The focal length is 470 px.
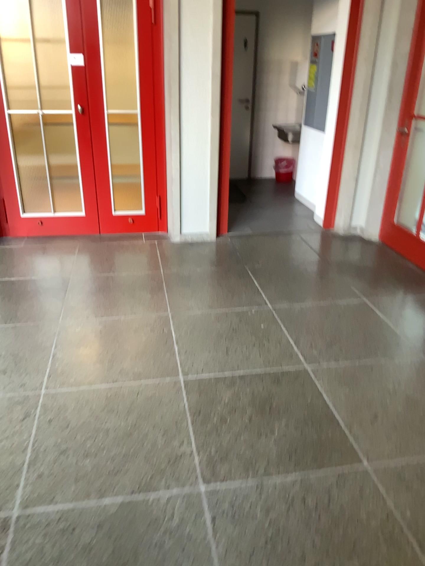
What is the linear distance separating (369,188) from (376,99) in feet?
2.44

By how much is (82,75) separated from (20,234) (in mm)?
1486

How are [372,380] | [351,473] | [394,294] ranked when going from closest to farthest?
[351,473] < [372,380] < [394,294]

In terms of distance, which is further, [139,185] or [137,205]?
[137,205]

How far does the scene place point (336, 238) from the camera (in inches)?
174

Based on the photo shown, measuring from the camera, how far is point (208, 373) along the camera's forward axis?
2463mm

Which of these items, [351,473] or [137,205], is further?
[137,205]

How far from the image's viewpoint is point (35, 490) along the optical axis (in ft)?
5.84

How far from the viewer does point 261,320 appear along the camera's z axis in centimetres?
299

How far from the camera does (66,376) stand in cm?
242

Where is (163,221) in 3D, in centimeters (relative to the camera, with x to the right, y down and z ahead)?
(-46, -56, 442)

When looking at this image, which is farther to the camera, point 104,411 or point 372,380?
point 372,380

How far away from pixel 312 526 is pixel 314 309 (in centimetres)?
165

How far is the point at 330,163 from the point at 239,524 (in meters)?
3.54

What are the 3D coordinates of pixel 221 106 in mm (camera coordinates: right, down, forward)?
(67, -1477, 3980)

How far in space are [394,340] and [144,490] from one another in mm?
1735

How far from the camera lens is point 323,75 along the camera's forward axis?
449 cm

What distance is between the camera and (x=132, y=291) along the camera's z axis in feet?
10.8

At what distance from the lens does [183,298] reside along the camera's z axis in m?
3.24

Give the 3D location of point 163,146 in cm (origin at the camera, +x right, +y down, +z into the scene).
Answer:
(-43, -119, 414)

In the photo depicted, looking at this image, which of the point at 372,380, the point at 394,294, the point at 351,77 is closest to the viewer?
the point at 372,380

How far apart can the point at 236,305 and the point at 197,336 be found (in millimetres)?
481

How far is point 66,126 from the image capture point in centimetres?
397
